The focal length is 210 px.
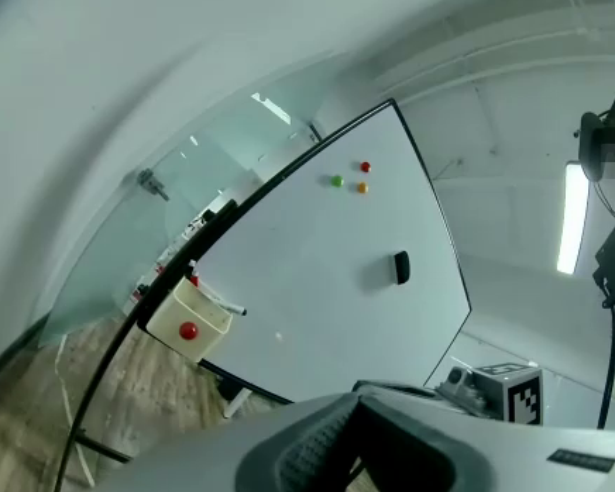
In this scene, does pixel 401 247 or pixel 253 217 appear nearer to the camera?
pixel 253 217

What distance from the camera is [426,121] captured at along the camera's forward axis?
2.200m

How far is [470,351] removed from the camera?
220.5 cm

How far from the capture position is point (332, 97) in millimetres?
1837

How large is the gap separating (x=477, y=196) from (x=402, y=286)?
2512 mm

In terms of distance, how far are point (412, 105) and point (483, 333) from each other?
327.9 centimetres

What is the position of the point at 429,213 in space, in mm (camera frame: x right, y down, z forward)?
(433, -133, 695)

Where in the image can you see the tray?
[191,324]

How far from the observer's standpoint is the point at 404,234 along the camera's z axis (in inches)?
25.60

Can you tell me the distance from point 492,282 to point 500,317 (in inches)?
22.74

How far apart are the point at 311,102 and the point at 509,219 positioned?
2619 mm

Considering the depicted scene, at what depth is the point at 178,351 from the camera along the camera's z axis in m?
0.330

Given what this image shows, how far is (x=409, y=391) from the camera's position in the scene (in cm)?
17.2

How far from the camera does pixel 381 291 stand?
63.5 cm

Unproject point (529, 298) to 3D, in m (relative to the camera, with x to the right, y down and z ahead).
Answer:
(3.086, 0.606, 1.908)

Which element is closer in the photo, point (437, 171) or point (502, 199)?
point (502, 199)

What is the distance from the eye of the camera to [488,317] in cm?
227.2

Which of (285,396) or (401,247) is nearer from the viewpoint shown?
(285,396)
